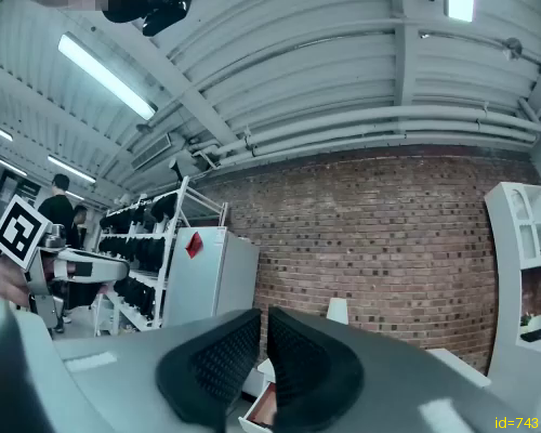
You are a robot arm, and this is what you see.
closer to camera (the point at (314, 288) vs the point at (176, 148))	the point at (314, 288)
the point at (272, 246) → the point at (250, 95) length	1.52 m
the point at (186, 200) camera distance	1.52 m
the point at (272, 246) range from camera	1.51 m
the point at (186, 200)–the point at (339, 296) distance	1.61 m
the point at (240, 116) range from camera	1.71 m
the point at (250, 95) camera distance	1.47 m
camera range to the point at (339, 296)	1.13 m
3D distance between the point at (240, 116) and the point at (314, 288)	1.91 m
